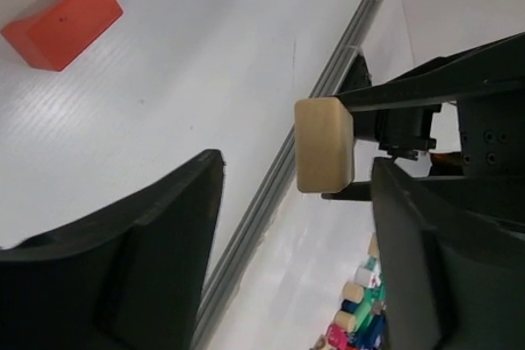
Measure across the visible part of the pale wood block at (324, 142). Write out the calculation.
True span ≈ 3.0 cm
Edge pixels: (324, 98), (324, 192)
Span in the image = 192 - 98 = 94 px
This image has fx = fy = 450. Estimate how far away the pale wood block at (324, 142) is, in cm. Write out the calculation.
Depth = focal length × true span / span in the image = 450 × 3.0 / 94 = 14.4 cm
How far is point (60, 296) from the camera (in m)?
0.058
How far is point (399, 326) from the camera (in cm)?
10.3
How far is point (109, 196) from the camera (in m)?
0.339
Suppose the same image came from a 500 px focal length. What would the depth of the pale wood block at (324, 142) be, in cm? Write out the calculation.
Depth = focal length × true span / span in the image = 500 × 3.0 / 94 = 16.0 cm
